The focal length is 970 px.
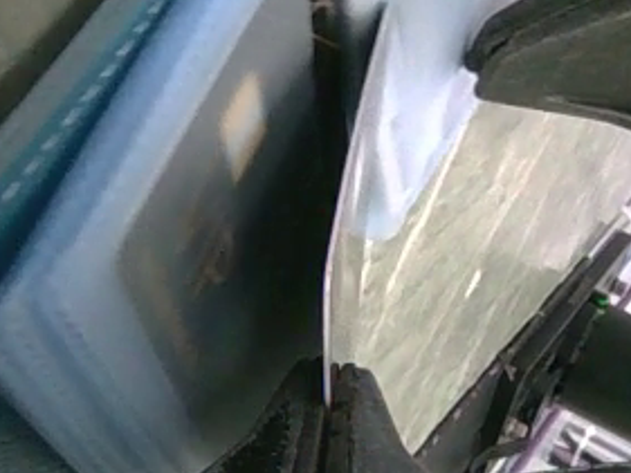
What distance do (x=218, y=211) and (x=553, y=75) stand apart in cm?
7.7

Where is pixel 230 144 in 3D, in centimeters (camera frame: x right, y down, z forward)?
(-1.0, -1.1, 11.9)

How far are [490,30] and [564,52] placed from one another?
0.045ft

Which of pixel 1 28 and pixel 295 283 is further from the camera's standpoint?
pixel 295 283

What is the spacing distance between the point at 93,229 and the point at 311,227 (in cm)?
5.9

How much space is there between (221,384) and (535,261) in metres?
0.262

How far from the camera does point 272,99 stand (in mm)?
125

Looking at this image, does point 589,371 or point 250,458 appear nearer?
point 250,458

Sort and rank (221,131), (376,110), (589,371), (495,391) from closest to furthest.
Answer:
(221,131)
(376,110)
(495,391)
(589,371)

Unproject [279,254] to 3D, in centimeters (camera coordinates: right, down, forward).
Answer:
(-0.5, 0.3, 14.5)

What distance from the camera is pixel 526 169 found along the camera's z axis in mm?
306

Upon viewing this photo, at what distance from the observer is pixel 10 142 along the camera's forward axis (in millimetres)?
98

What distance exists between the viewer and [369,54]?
0.140m

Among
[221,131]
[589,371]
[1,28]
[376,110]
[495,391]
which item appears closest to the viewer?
[1,28]

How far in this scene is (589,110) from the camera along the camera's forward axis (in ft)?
0.584

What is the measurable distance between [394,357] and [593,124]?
15.7 centimetres

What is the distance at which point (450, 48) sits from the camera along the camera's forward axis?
168 mm

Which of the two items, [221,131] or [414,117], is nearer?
[221,131]

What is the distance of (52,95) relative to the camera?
0.326 feet

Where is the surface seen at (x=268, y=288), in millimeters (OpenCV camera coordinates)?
(-7, 8, 146)

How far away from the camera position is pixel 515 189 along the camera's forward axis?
0.306 metres

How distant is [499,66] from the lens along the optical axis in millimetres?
169
